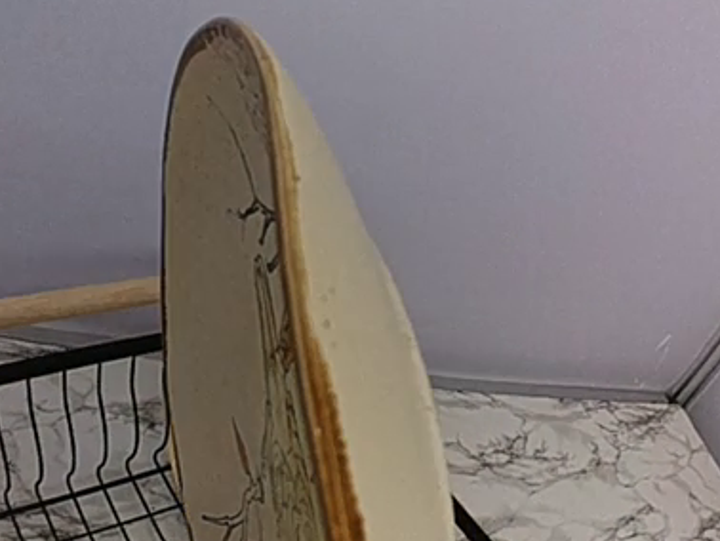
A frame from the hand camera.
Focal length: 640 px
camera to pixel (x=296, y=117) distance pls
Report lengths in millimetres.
85 mm from the camera.

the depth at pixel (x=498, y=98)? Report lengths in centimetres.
Roughly 55.4 cm.

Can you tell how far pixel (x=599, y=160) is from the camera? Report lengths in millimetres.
The depth is 616 mm.

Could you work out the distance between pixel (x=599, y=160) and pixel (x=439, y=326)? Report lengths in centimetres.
It's about 25.2 cm.

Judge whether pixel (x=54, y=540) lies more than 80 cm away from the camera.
no

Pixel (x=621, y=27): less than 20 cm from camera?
no

